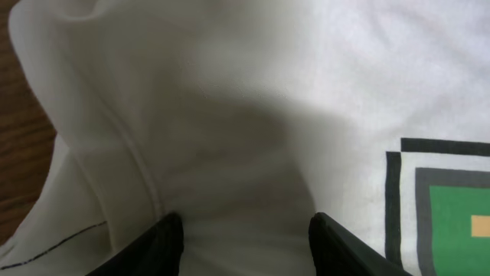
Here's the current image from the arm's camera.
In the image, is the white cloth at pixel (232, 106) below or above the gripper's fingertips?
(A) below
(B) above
B
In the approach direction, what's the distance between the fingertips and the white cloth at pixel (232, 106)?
24 millimetres
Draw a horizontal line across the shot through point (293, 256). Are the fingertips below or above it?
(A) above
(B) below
A
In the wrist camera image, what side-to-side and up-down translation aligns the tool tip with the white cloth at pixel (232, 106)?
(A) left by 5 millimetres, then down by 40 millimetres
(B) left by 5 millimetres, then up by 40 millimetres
B
